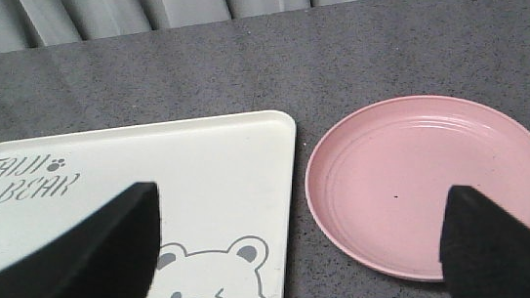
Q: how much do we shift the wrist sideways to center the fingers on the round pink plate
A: About 7.7 cm right, I think.
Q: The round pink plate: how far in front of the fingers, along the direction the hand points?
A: Looks like 28.8 cm.
